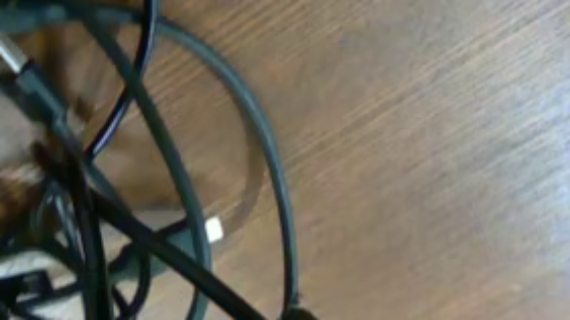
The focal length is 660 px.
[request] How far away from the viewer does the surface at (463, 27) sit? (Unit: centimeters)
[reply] Depth: 19.1 cm.
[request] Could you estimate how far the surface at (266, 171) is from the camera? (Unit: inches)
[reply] It's about 8.0 in away.
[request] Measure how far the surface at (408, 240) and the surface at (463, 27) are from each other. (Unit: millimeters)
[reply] 78 mm
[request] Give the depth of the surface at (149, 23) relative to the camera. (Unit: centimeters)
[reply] It's roughly 15.8 cm from the lens.
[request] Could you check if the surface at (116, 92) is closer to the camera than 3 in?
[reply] no
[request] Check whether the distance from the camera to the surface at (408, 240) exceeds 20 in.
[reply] no
